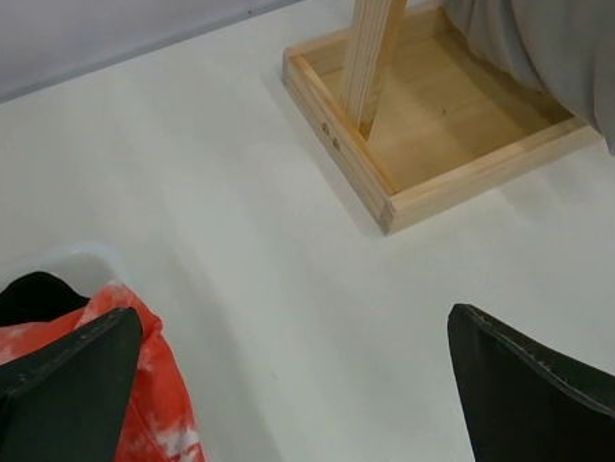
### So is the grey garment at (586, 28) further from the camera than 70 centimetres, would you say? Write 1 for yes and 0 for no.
0

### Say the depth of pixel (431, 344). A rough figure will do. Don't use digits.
forty-nine centimetres

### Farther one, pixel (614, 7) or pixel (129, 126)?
pixel (129, 126)

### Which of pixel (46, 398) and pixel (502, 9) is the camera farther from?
pixel (502, 9)

